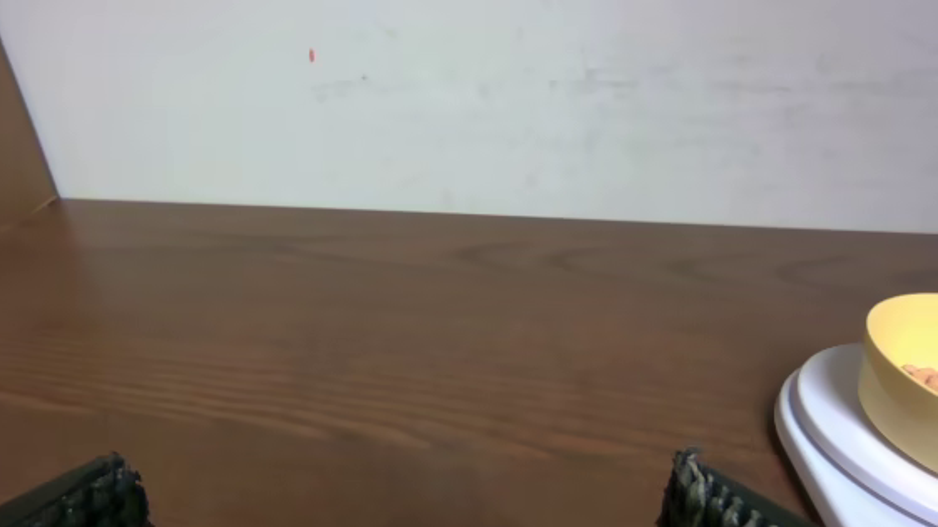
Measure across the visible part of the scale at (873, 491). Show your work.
True span ≈ 4.9 cm
Edge pixels: (817, 504), (902, 454)
Span in the image = sqrt((902 - 817)^2 + (504 - 454)^2) = 99 px
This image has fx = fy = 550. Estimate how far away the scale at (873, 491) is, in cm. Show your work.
Distance = focal length * true span / span in the image = 550 * 4.9 / 99 = 27.2 cm
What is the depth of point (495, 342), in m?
0.41
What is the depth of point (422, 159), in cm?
59.3
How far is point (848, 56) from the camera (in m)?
0.48
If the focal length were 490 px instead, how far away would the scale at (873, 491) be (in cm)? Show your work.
Distance = focal length * true span / span in the image = 490 * 4.9 / 99 = 24.3 cm
